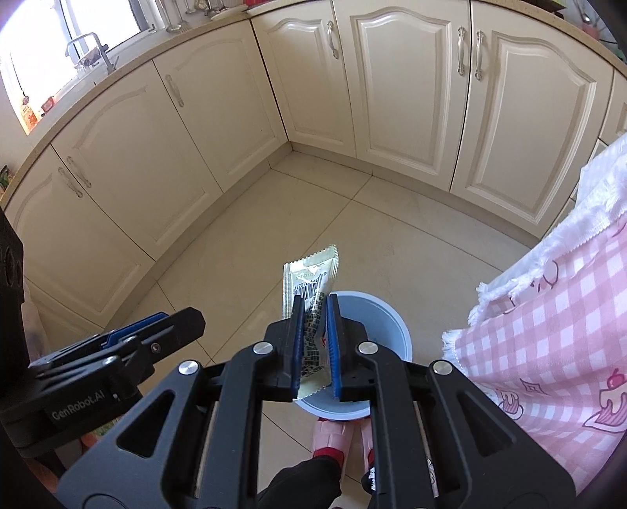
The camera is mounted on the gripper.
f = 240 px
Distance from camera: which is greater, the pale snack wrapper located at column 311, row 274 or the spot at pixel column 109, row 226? the spot at pixel column 109, row 226
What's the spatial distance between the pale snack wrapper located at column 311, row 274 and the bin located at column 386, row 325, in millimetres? 379 millimeters
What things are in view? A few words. Gripper, wrapper, bin, cabinets, sink tap, pink checked cloth
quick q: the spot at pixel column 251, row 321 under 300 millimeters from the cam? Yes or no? no
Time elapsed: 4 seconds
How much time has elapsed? 4 seconds have elapsed.
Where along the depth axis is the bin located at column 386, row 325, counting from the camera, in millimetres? 450 millimeters
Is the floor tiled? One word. Yes
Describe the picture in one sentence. A black gripper holds a pale wrapper above a light blue bin on a tiled kitchen floor, with cream cabinets around and a pink checked cloth on the right.
